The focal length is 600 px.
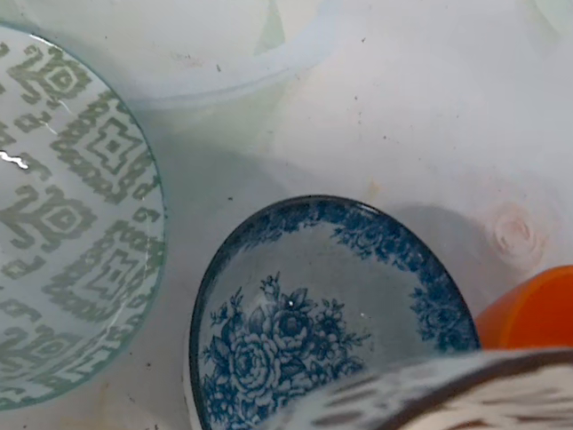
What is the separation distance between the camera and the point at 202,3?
0.304 metres

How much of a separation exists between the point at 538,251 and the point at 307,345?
0.590ft

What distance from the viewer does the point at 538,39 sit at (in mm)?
435

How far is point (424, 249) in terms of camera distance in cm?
24.6

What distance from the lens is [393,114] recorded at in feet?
1.144

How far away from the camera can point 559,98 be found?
0.425m

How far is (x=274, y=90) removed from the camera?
12.22 inches

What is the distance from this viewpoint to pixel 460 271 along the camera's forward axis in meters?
0.336

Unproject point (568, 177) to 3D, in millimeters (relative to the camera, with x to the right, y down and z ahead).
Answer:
(153, -16, 405)

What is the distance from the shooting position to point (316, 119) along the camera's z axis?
318 mm

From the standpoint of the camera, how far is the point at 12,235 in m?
0.211

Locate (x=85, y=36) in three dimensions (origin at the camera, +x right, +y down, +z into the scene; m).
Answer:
(-0.091, -0.074, 0.263)

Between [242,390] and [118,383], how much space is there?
0.049m

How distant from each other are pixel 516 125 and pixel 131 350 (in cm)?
26.7

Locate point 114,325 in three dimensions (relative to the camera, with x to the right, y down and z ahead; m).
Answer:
(-0.055, 0.033, 0.181)
